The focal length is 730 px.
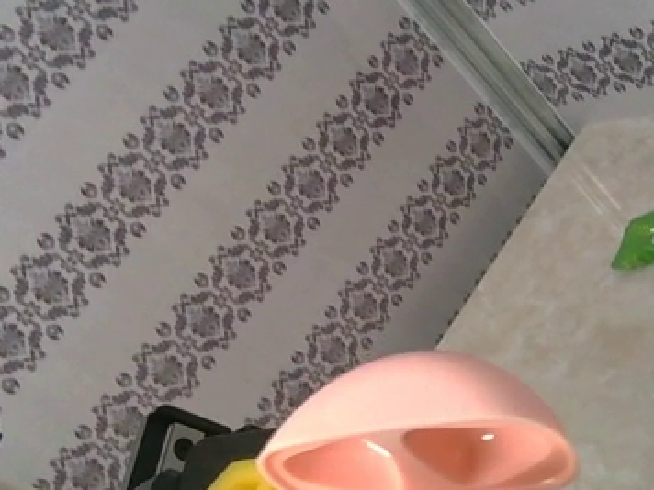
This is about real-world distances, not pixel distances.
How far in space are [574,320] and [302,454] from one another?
1.859ft

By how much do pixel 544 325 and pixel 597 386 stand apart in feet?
0.349

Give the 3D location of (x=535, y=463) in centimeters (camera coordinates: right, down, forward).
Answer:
(2.7, 2.9, 9.2)

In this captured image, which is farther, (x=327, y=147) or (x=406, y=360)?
(x=327, y=147)

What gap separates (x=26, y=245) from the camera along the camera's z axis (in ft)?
2.110

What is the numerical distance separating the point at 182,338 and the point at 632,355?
40.9 centimetres

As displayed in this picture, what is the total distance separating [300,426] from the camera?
10.4 centimetres

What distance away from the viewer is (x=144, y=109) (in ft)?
2.249

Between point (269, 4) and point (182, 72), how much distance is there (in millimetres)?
115

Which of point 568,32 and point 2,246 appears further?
point 568,32

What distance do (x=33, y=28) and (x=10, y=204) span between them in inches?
6.09

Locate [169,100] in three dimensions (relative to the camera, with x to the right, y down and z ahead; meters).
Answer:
(-0.148, -0.136, 0.696)

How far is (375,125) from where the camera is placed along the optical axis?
79.2 cm

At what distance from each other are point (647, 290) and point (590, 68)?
0.922 ft

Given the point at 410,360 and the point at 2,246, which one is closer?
the point at 410,360

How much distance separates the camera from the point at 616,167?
0.738m

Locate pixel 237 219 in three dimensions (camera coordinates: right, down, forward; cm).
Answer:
(-8.8, -2.5, 72.7)

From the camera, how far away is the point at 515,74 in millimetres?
833

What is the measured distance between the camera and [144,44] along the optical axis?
2.246ft

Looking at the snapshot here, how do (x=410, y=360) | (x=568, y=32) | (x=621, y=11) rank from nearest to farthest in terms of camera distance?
(x=410, y=360) < (x=621, y=11) < (x=568, y=32)

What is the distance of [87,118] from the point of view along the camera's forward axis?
0.664 m

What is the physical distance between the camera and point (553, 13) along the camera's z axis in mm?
729

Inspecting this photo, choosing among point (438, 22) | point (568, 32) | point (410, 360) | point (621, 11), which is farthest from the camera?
point (438, 22)
